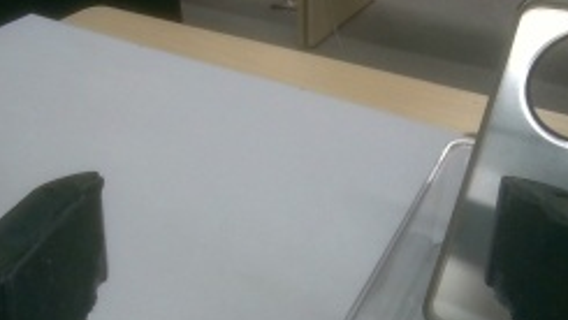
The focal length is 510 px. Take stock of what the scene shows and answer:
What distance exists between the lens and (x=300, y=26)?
6.258ft

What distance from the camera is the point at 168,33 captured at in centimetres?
59.6

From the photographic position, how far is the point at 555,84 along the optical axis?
1.70m

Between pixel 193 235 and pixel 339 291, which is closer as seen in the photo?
pixel 339 291

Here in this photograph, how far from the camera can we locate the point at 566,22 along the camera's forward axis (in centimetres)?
23.9

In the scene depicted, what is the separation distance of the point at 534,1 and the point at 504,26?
78.36 inches

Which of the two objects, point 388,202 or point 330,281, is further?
point 388,202

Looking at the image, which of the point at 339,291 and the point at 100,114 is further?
the point at 100,114

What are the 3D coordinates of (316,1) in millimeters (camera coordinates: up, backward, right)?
(577, -1851, 114)

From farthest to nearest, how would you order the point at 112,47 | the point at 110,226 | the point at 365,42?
the point at 365,42, the point at 112,47, the point at 110,226

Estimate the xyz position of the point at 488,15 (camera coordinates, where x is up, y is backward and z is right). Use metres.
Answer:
(0.591, -2.120, 0.827)

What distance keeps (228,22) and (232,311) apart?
2.02 metres

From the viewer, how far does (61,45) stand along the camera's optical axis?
21.19 inches

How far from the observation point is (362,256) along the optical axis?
11.72 inches

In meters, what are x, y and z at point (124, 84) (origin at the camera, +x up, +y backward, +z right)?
(0.071, -0.466, -0.151)

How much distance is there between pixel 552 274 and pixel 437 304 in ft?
0.58

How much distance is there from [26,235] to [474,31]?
2152 millimetres

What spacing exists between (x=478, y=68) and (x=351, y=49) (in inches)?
17.72

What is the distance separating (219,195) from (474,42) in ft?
5.96

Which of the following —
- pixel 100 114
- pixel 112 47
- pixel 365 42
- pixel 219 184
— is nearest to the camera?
pixel 219 184

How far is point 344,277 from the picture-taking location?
286 mm

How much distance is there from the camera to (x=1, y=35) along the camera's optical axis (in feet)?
1.84

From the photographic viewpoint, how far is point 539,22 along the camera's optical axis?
0.794 feet
